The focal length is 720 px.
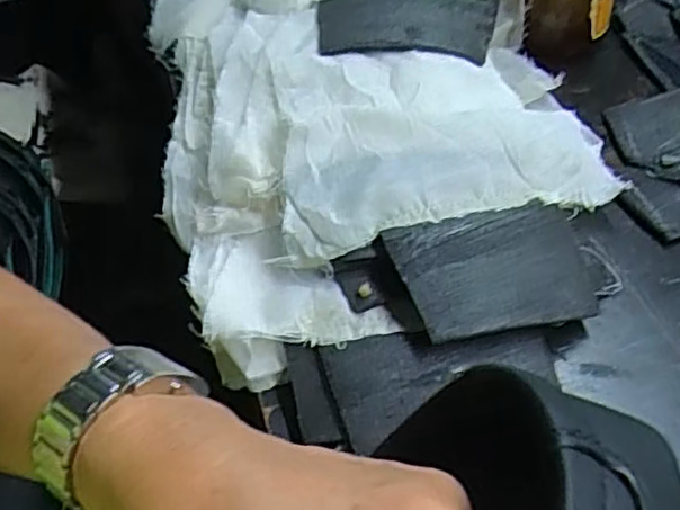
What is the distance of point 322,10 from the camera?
0.472m

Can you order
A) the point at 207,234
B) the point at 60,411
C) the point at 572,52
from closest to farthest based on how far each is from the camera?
the point at 60,411
the point at 207,234
the point at 572,52

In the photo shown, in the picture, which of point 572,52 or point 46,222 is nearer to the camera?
point 572,52

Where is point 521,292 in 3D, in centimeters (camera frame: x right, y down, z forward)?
(8.7, 1.8, 34.2)

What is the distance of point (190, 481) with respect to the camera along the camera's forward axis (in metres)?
0.176

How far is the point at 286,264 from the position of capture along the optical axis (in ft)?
1.195

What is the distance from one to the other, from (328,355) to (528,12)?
11.12 inches

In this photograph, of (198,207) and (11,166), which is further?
(11,166)

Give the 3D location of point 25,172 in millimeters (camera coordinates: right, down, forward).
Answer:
(-284, -74, 652)

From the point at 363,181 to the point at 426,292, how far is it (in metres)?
0.070

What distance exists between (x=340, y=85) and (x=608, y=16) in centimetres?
20.0

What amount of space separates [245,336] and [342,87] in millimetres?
162

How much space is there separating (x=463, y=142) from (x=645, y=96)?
0.563 feet

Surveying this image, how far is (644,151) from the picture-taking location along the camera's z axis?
17.25 inches

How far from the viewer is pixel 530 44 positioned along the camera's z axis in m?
0.496

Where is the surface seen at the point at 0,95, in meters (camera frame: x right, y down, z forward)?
(-0.386, -0.182, 0.822)

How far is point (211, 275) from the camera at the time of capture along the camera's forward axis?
36.5 cm

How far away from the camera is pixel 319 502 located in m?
0.168

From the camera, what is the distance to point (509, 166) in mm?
375

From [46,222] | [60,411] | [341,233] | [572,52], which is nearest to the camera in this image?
[60,411]

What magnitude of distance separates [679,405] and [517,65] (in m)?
0.247

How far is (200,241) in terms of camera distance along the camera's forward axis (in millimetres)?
395

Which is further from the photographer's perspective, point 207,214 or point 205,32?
point 205,32
